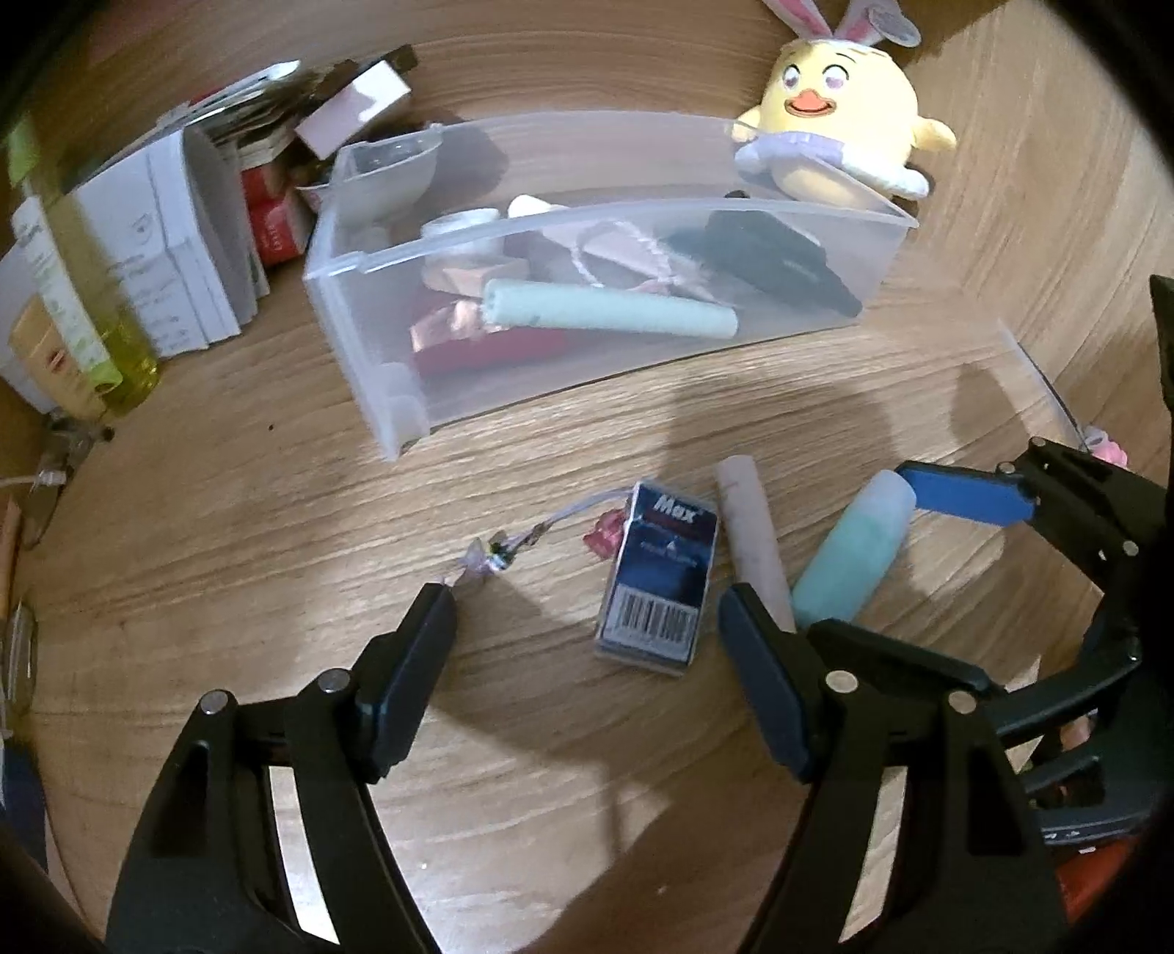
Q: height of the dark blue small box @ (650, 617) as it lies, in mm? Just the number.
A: 18
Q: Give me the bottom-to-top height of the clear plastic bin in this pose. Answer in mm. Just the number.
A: 77
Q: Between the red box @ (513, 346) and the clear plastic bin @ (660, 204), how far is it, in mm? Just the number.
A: 65
